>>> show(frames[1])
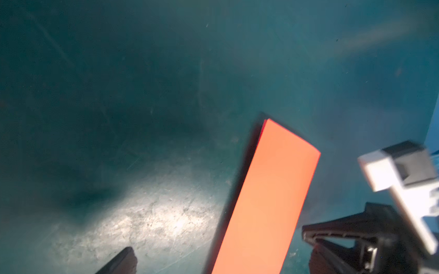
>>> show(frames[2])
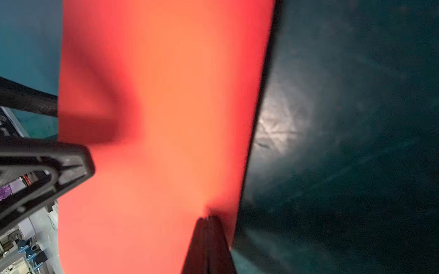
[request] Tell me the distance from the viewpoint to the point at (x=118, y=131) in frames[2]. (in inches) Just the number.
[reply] 4.0
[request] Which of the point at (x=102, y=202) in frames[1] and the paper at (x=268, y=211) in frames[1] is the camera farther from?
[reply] paper at (x=268, y=211) in frames[1]
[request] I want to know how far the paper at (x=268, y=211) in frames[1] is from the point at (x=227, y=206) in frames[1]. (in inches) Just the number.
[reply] 2.2
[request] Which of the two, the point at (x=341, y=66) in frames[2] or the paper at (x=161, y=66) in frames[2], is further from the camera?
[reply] paper at (x=161, y=66) in frames[2]
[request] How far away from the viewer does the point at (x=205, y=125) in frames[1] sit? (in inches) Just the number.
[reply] 5.8
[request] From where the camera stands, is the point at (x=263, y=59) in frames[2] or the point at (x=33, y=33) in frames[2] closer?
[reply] point at (x=263, y=59) in frames[2]
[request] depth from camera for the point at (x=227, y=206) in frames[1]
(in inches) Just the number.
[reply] 6.7
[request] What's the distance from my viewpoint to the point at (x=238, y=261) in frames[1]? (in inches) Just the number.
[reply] 7.2
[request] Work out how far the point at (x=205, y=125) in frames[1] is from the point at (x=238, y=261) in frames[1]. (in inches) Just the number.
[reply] 5.7
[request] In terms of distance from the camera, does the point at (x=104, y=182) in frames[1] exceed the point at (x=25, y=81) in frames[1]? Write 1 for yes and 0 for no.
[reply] 1
